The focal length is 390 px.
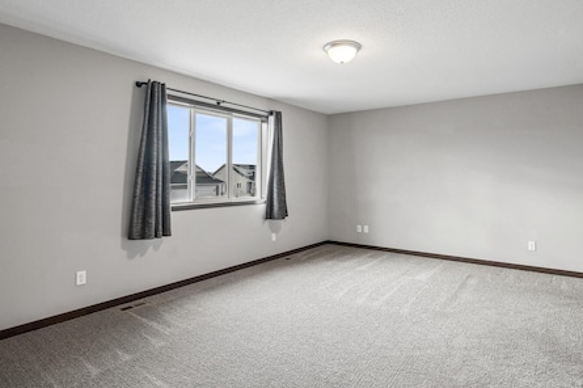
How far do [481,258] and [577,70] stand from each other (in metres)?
2.65

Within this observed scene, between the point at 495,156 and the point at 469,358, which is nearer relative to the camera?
the point at 469,358

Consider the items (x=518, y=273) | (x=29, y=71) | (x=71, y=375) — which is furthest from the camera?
(x=518, y=273)

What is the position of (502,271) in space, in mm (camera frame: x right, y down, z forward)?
(2729, 1002, 4872)

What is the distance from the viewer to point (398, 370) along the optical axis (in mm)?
2516

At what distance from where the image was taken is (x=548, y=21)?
2767 mm

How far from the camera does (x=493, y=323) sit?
325 centimetres

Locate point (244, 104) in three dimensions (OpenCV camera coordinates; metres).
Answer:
(-0.62, -1.21, 5.21)

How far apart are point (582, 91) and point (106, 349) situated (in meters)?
5.72

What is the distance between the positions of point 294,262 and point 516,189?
3183mm

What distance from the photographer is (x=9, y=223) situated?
3.13m

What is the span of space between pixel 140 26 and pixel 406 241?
4724 mm

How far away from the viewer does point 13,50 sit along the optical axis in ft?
10.2

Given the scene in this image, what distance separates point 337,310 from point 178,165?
2384mm

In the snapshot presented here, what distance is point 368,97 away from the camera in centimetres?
545

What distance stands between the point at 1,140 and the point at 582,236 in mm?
6042

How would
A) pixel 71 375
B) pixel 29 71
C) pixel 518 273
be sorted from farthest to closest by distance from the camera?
pixel 518 273 → pixel 29 71 → pixel 71 375

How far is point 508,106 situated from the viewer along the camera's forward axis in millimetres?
5026

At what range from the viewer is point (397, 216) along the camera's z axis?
6.14 meters

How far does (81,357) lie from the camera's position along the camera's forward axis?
2.80 m

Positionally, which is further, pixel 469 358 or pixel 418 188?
pixel 418 188

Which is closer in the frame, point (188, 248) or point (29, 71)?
point (29, 71)

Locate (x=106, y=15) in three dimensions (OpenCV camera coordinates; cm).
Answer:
(-133, -130, 284)
